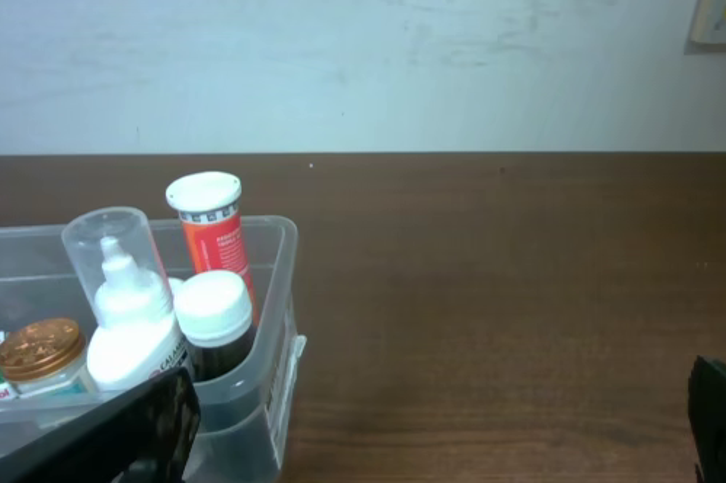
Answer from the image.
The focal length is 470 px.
how much further does the gripper need to advance to be level with the container at (22,287)
Use a full sentence. The fingertips would draw level with the container at (22,287) after a forward move of 18.1 cm.
Are you pointing at the white cap at (213,298) closely enough that the miss is under 4 cm? (Y/N) N
How far should I advance the hand so its fingertips are level with the white cap at (213,298)? Use a full sentence. Measured along the approach axis, the fingertips are short of the white cap at (213,298) by 9.7 cm.
Which way is the container at (22,287) from the fingertips, left or right, and how far? Use a full sentence. For the fingers to line up with the container at (22,287), the hand should shift 25.8 cm left.
